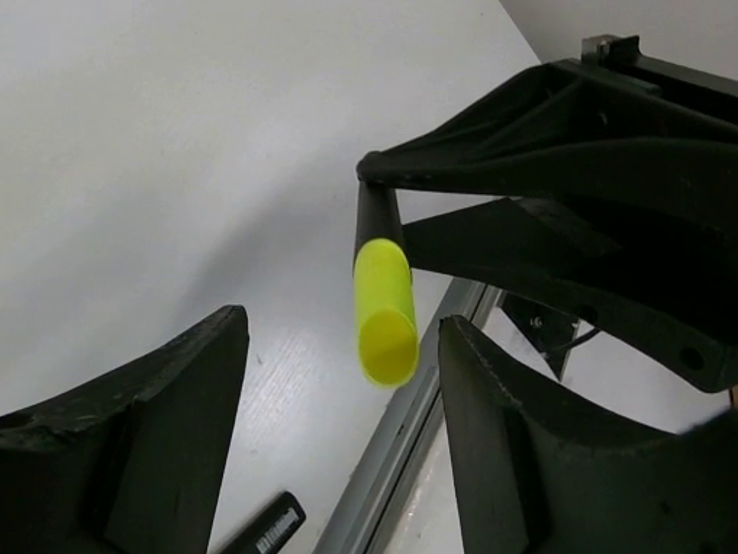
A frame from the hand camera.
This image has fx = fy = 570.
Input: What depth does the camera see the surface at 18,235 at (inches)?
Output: The depth is 12.1 in.
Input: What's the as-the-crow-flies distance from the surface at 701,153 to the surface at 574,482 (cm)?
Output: That's roughly 11.3 cm.
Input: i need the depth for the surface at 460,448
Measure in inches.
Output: That's 4.6 in.
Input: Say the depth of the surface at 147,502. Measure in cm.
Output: Its depth is about 8.6 cm.
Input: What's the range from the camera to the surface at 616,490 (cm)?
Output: Maybe 4.9 cm.
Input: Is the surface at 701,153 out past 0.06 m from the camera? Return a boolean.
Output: True
